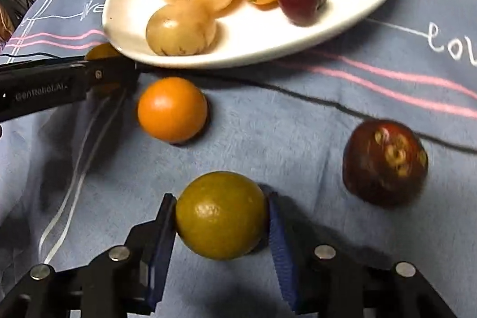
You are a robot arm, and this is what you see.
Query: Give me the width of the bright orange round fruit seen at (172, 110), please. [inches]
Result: 1.5 inches
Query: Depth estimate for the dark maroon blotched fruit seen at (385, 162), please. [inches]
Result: 3.9 inches
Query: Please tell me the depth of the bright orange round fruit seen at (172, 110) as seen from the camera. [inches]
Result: 5.6 inches
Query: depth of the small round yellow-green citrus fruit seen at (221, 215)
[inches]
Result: 3.9 inches
